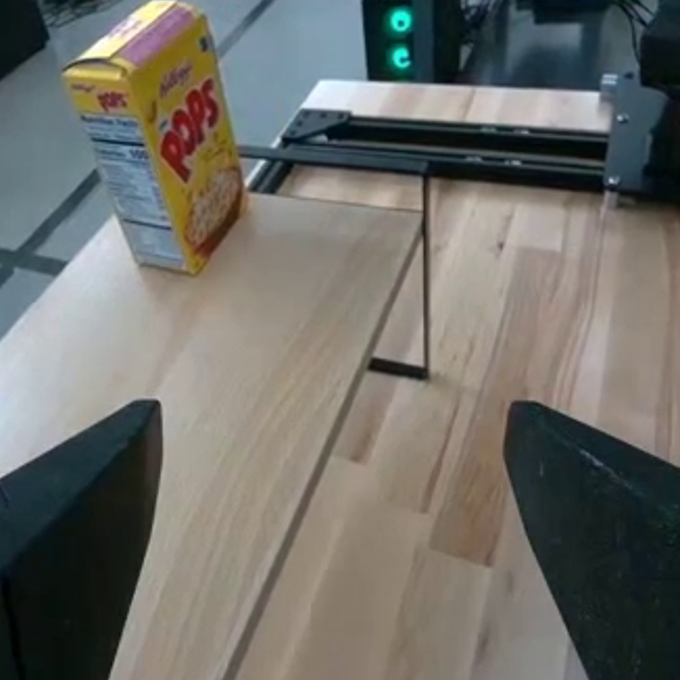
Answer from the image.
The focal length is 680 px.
If a grasp were aimed at the exact centre of this view, on which side of the yellow box seen at (144, 78) would the gripper close, left or right?
Answer:
Right
Suppose you stand behind the camera facing the same way. Which shoulder, left or right, is the yellow box seen at (144, 78) closer to?
Answer:
Left
